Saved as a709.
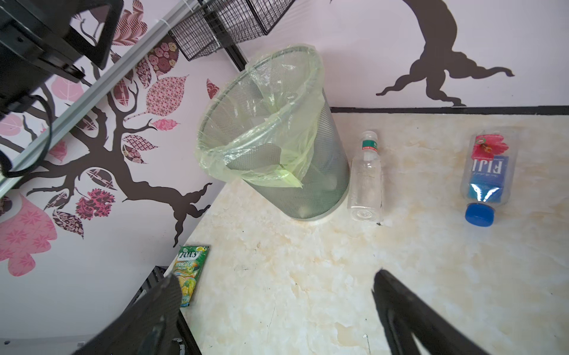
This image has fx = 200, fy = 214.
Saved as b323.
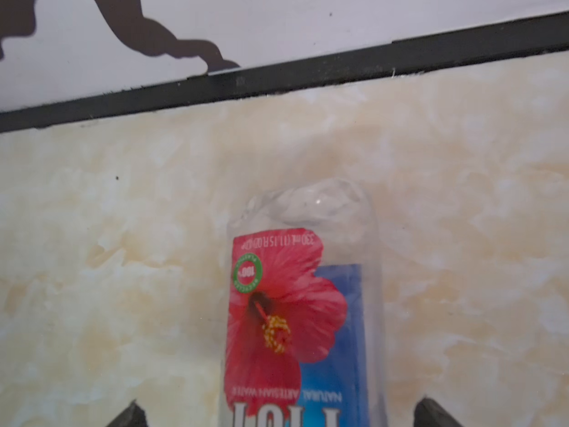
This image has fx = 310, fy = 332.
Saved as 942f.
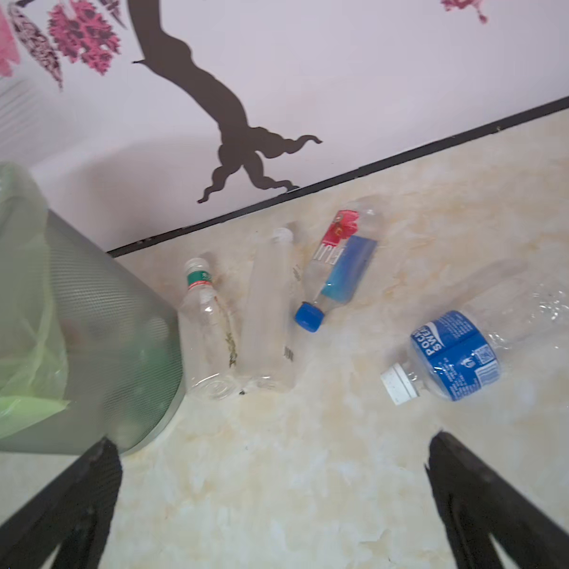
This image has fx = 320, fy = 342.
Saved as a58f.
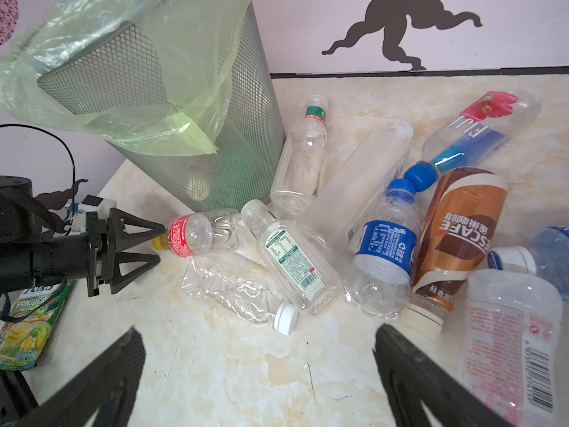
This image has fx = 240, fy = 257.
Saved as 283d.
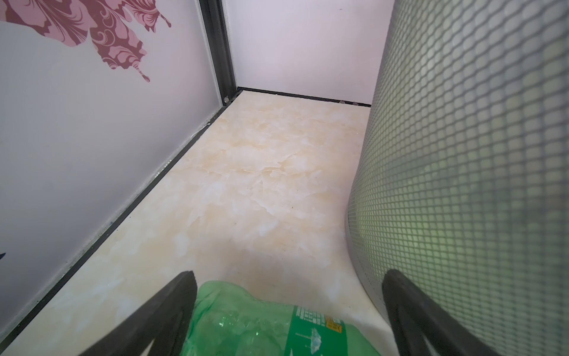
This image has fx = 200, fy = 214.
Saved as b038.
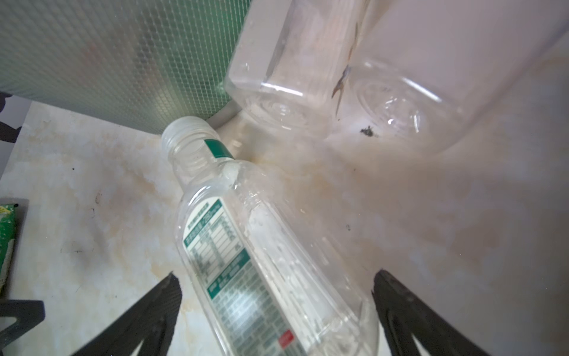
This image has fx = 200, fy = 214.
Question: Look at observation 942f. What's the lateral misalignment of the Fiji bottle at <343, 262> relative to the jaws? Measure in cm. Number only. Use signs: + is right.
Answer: 8.7

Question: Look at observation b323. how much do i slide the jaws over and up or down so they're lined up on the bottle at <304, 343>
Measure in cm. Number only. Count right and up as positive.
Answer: 0.9, 2.0

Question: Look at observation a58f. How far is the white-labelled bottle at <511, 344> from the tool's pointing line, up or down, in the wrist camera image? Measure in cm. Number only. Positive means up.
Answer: -8.5

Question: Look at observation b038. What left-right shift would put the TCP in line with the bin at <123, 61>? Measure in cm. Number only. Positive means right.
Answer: -7.6

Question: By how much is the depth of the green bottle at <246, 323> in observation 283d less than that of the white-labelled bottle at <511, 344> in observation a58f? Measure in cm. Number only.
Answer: 7.2

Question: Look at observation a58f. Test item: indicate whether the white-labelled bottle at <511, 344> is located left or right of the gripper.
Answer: right

